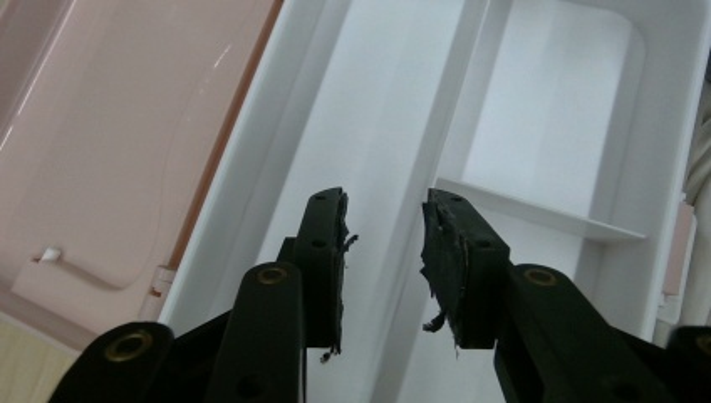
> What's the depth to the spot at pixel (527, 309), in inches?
It's roughly 2.4in from the lens.
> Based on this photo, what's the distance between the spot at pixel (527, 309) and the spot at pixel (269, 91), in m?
About 0.132m.
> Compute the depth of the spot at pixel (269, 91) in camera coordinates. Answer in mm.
Maybe 155mm.
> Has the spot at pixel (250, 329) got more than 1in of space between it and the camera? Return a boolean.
True
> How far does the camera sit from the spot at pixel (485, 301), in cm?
7.5cm or so.
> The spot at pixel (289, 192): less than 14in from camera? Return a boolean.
True
